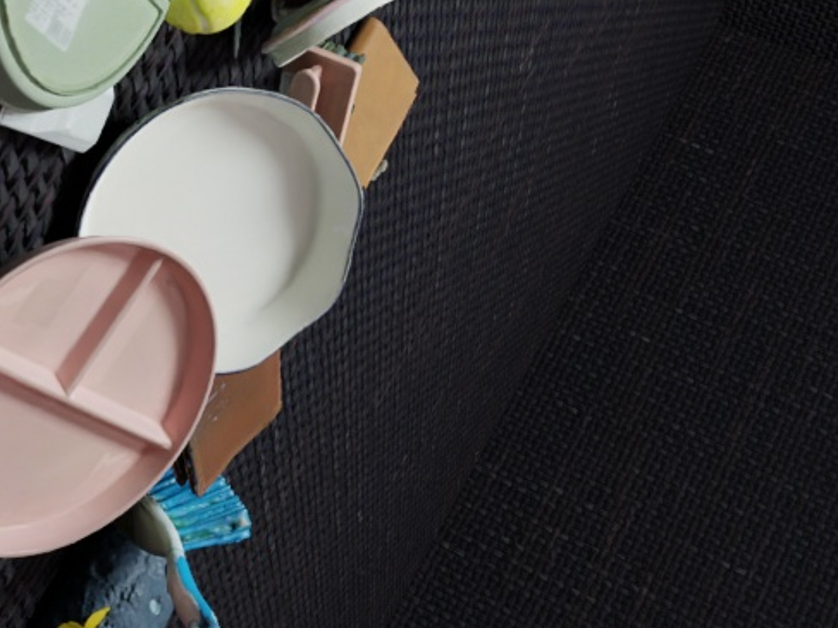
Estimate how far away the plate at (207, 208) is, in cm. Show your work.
Edges: (135, 124), (327, 312)
Actual span ≈ 18.0 cm
Apparent span = sqrt((327 - 135)^2 + (312 - 124)^2) = 269 px
Focal length ≈ 1580 px
Distance = focal length * actual span / apparent span = 1580 * 18.0 / 269 = 105.7 cm
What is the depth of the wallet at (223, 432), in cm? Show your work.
Edges: (281, 357), (175, 467)
Actual span ≈ 11.2 cm
Apparent span = sqrt((281 - 175)^2 + (467 - 357)^2) = 153 px
Distance = focal length * actual span / apparent span = 1580 * 11.2 / 153 = 115.7 cm
